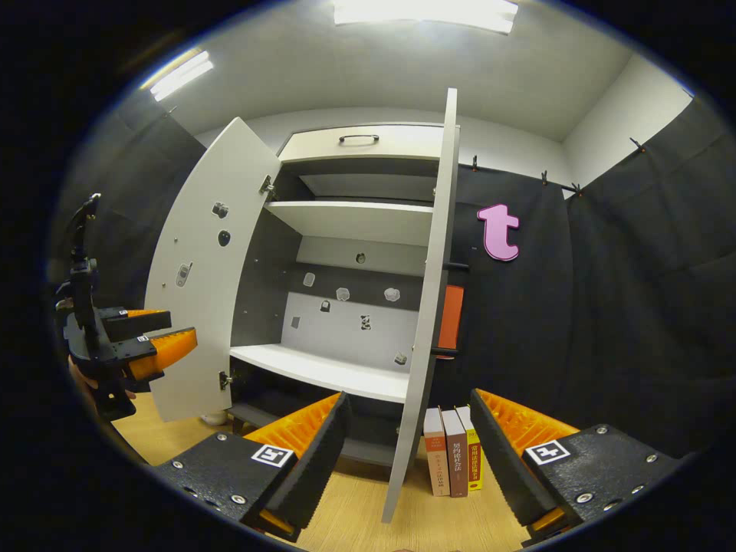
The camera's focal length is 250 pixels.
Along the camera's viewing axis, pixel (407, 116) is 180.2 centimetres out.
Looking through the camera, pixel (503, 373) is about 74.7 centimetres away.
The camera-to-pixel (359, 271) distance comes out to 82.0 centimetres.
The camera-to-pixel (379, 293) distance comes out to 78.6 centimetres.
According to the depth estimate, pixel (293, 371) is 51.5 centimetres from the camera.
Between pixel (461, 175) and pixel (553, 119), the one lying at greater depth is pixel (553, 119).
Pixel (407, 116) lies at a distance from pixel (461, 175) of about 136.1 centimetres.
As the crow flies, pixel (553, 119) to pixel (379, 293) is 257.6 centimetres.
